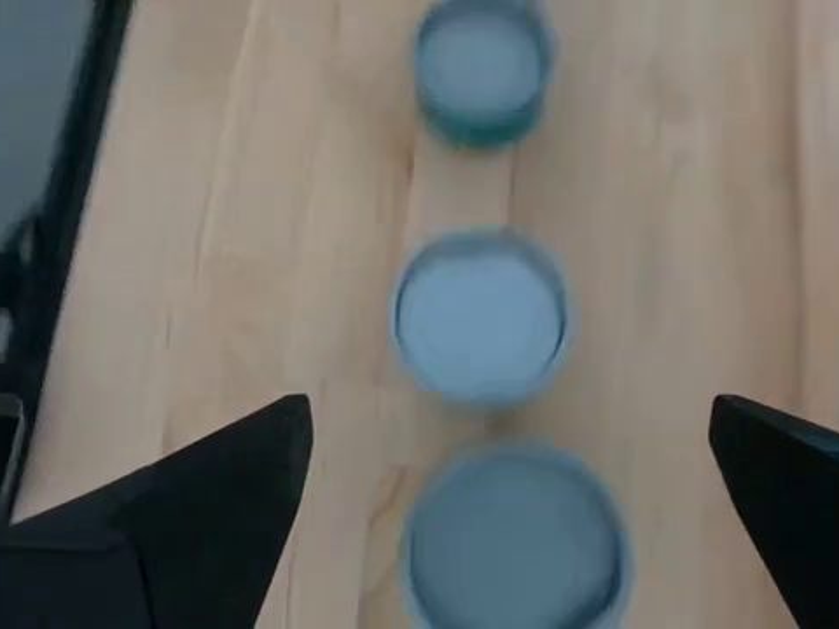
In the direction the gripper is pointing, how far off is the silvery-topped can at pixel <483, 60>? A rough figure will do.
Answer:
18 cm more.
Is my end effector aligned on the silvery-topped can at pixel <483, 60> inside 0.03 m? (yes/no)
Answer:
No.
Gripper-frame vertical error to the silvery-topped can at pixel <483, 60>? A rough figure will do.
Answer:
Move the gripper 7 cm up.
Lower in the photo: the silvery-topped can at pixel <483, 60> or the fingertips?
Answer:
In the photo, the fingertips appear lower than the silvery-topped can at pixel <483, 60>.
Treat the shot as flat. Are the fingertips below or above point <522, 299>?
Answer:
In the shot, the fingertips are below point <522, 299>.
